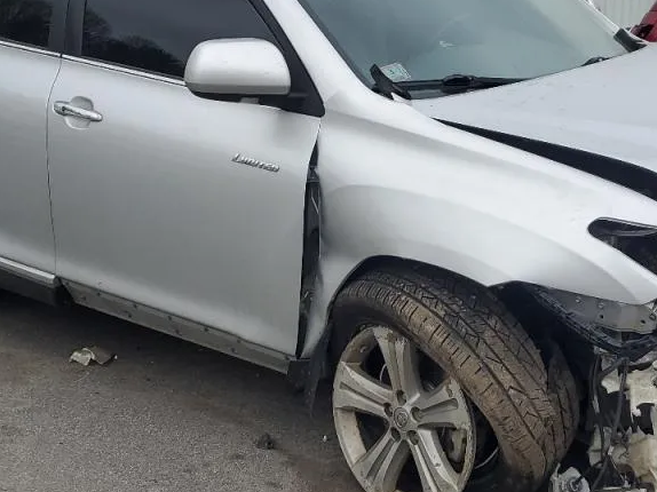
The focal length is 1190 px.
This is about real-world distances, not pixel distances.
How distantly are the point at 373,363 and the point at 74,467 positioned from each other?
1.16 m

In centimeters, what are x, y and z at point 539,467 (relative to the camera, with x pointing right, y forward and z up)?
(61, 343, -64)

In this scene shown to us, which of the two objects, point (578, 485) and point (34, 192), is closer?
point (578, 485)

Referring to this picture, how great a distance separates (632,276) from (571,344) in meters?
0.50

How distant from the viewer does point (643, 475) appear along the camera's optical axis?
3.34 m

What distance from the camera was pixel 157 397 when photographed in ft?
15.7

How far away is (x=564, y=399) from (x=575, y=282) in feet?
1.57

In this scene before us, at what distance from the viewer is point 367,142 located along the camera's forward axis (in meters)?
3.63

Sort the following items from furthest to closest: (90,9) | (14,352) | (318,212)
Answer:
(14,352)
(90,9)
(318,212)

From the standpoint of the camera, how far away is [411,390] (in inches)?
143

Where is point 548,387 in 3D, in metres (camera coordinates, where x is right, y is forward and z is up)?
(0.64, 3.42, -0.41)

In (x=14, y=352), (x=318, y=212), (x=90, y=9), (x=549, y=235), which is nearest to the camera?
(x=549, y=235)

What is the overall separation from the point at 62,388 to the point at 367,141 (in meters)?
1.97

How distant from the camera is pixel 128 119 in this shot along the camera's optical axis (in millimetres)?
4210

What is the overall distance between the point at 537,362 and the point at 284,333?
91 cm

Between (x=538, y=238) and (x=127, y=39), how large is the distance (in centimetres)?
189

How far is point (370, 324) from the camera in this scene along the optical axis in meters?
3.65

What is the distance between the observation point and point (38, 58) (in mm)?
4618

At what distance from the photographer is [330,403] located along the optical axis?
14.9ft

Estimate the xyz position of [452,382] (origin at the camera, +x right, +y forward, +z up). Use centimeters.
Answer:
(37, 348, -40)

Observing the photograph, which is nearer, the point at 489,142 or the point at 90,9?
the point at 489,142

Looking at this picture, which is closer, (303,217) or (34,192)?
(303,217)

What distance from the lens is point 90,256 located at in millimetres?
4501
